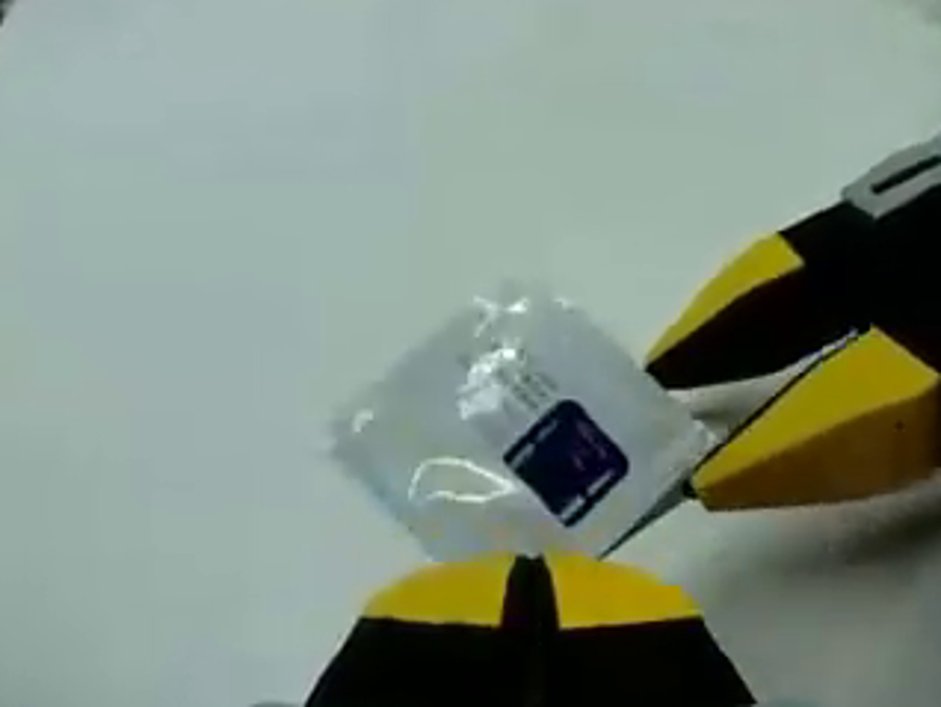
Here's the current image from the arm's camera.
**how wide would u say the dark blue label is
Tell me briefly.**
Edge to edge, the dark blue label spans 22 millimeters.

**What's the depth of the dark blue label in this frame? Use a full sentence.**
The camera depth at the dark blue label is 137 millimeters.

